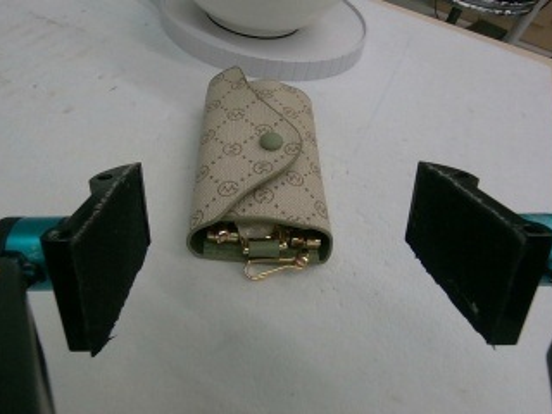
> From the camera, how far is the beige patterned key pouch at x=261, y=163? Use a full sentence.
The estimated depth of the beige patterned key pouch at x=261, y=163 from the camera is 0.158 metres.
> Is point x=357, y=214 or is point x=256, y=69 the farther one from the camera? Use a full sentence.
Comparing point x=256, y=69 and point x=357, y=214, the more distant object is point x=256, y=69.
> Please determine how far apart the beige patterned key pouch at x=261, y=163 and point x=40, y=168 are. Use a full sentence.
Going straight from the beige patterned key pouch at x=261, y=163 to point x=40, y=168 covers 0.106 metres.
